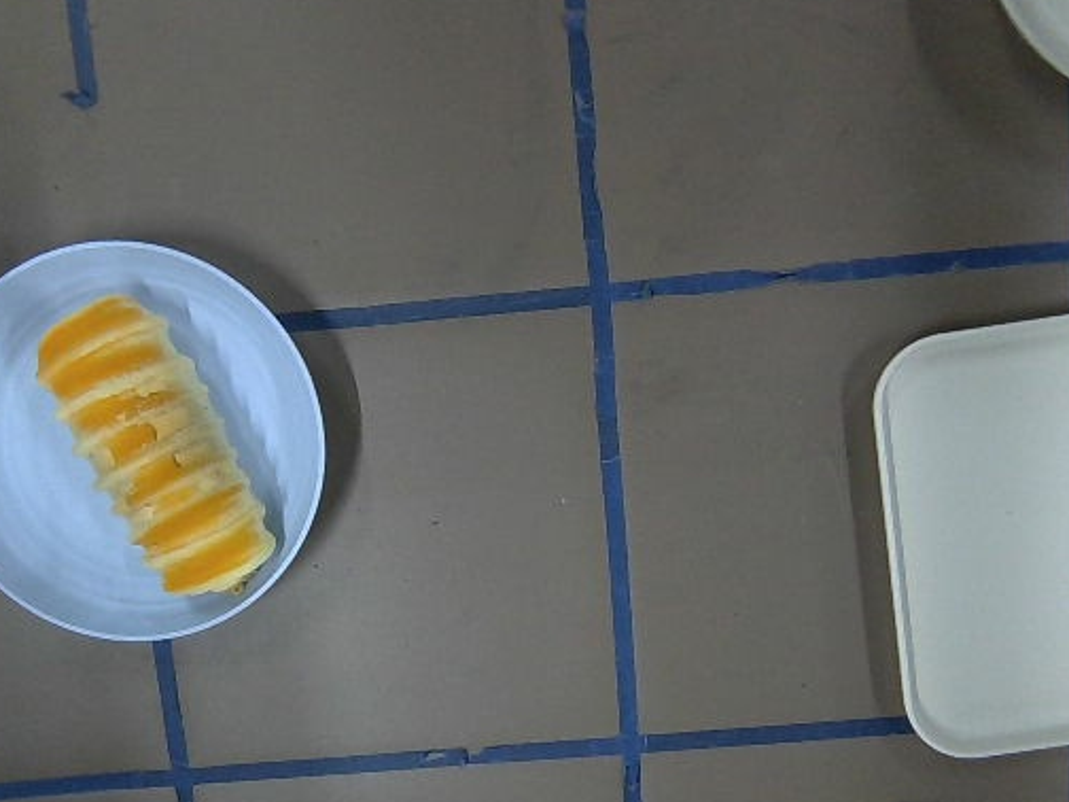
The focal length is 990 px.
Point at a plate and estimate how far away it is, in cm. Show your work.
Location: (26, 510)
Edges: (125, 242), (125, 639)
Size in pixels = 639 - 242 = 397 px
True size: about 20.0 cm
Distance from the camera = focal length * true size / size in pixels = 990 * 20.0 / 397 = 49.9 cm
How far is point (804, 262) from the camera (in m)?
0.49
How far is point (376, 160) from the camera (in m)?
0.49
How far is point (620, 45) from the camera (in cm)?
47.8
